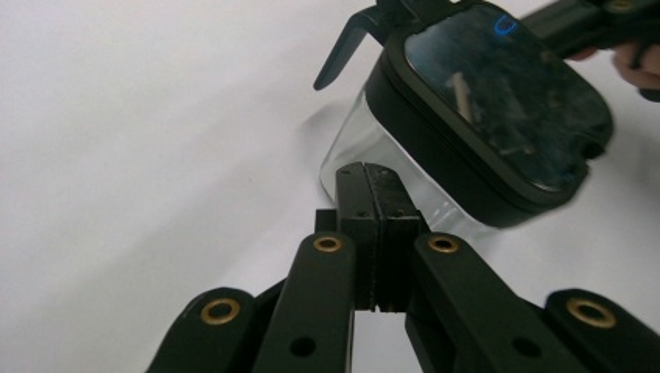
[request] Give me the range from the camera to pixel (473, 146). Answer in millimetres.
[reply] 95
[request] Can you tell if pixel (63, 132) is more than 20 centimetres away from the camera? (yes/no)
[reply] no
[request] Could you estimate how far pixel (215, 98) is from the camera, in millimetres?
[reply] 179
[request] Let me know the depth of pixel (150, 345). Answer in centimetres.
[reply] 12.2
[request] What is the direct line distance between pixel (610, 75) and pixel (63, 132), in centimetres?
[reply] 42.2
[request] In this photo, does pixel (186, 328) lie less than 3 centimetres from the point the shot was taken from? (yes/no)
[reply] no
